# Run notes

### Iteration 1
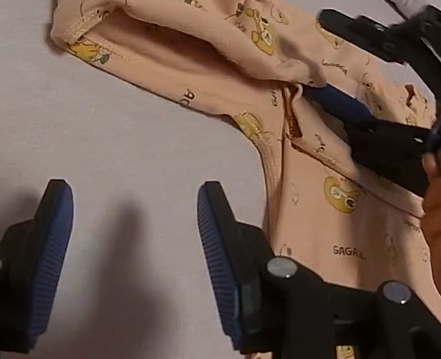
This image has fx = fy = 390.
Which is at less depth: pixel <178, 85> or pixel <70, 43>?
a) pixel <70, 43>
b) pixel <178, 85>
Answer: a
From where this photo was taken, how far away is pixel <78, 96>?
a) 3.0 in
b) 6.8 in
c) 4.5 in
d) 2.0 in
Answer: b
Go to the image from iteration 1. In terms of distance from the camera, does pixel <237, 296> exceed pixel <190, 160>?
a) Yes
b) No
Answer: b
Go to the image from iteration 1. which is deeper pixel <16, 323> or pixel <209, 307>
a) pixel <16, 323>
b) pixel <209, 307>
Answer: b

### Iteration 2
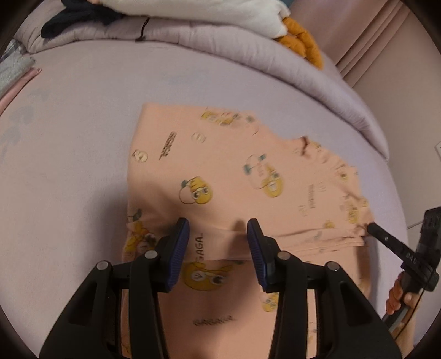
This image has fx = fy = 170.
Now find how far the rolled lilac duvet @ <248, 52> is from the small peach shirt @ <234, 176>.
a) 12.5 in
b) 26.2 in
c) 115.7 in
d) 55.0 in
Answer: a
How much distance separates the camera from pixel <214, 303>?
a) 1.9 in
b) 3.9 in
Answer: b
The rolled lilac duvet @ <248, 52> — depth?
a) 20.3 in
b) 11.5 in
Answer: b
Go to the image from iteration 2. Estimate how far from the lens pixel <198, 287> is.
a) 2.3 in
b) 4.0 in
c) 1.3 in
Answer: b
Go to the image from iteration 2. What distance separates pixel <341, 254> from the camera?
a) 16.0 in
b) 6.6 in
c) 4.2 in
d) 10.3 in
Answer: b
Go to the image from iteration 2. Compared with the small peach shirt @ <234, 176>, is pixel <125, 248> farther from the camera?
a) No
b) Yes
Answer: a
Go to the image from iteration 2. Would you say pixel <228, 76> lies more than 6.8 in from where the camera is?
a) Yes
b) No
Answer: a
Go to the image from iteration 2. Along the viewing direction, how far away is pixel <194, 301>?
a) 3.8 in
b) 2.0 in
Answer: a
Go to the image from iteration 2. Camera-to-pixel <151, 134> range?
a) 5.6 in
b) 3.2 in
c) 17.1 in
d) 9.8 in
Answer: a
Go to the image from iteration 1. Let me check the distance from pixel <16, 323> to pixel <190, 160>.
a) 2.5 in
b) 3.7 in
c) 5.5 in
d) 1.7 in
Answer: c
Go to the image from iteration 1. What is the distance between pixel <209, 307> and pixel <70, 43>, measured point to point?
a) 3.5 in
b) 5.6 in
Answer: b
